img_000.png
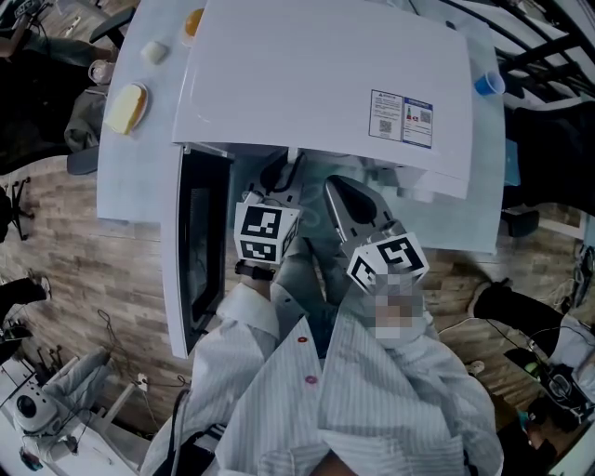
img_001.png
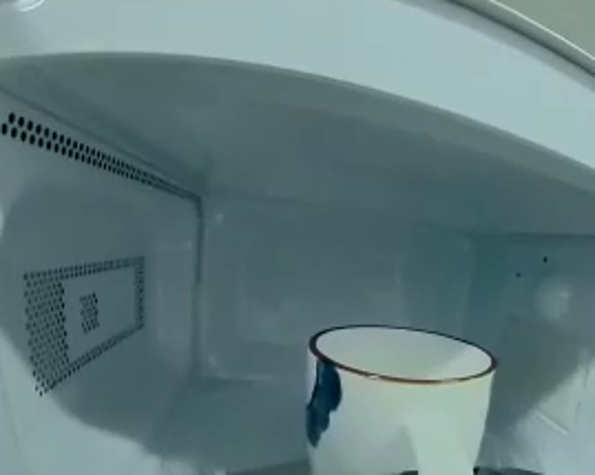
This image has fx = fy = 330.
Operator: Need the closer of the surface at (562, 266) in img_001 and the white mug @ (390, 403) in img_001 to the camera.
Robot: white mug @ (390, 403) in img_001
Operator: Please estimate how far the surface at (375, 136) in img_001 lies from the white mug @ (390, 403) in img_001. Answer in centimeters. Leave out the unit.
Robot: 8.4
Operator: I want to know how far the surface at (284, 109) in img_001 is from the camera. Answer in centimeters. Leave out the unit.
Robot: 9.2
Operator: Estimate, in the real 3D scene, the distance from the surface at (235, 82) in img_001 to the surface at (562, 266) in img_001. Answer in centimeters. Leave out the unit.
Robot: 23.3
